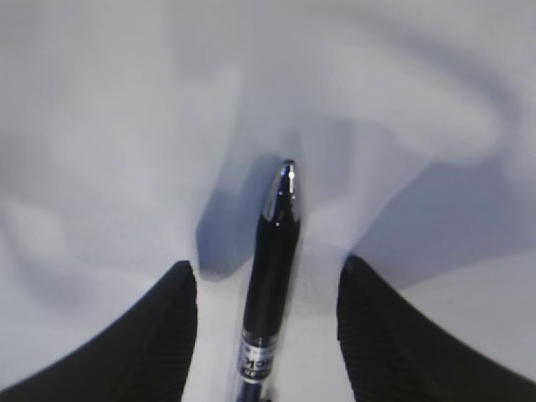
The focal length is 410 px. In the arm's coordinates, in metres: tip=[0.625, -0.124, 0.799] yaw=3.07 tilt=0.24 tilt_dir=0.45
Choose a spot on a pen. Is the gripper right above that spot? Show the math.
Pen: pixel (278, 228)
Spot straight below the gripper: (265, 271)
Error right in the picture ≈ 0.005 m
Error up in the picture ≈ 0.020 m
Picture right, in the arm's axes = (cos(yaw), sin(yaw)) = (cos(3.07), sin(3.07)) = (-0.997, 0.072)
Picture up, in the arm's axes = (-sin(yaw), cos(yaw)) = (-0.072, -0.997)
Move = error right * picture right + error up * picture up = 0.005 * (-0.997, 0.072) + 0.020 * (-0.072, -0.997) = (-0.006, -0.020) m
Target = tip + move = (0.625, -0.124) + (-0.006, -0.020) = (0.619, -0.144) m
Distance to move = sqrt((-0.006)^2 + (-0.020)^2) = 0.021 m
Lined up (within 0.02 m)? 0.021 >= 0.02, so no
